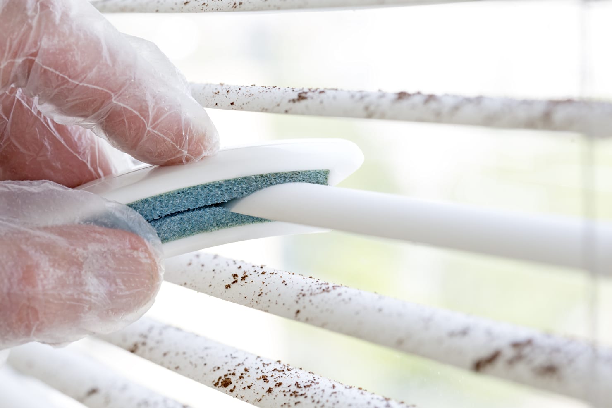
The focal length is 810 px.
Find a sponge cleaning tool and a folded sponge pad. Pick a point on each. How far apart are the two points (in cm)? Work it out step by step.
Sponge cleaning tool: at (224, 183), depth ≈ 21.0 cm
Folded sponge pad: at (209, 201), depth ≈ 21.4 cm
Offset in the image plane ≈ 0.7 cm
Depth offset = 21.4 − 21.0 = 0.4 cm
Straight-line distance = √(offset in the image plane² + depth offset²) = √(0.7² + 0.4²) = 0.8 cm
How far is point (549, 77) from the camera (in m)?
0.190
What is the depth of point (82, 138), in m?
0.253
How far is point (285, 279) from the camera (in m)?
0.217
